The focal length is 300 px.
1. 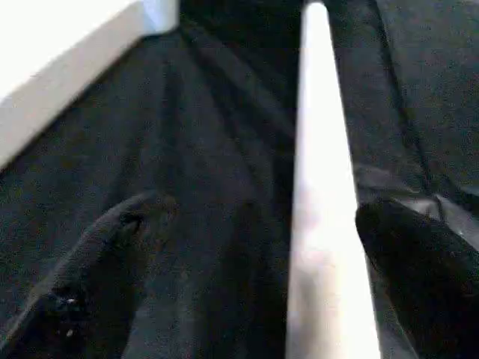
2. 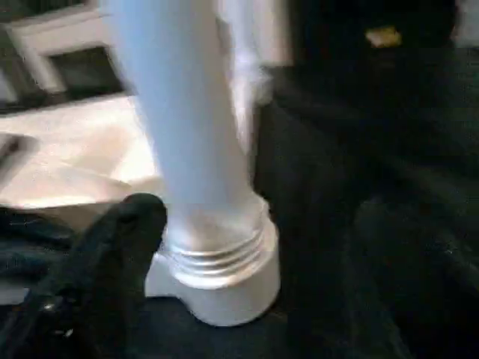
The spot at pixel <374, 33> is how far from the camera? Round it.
49 cm.
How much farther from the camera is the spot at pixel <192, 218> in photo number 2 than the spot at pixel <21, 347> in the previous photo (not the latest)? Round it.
9 cm.
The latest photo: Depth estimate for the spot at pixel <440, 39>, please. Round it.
46 cm.
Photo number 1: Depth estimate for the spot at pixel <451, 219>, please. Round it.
17 cm.
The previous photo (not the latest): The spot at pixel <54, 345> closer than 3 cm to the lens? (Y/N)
N.
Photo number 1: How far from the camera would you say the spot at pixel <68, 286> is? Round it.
6 cm.
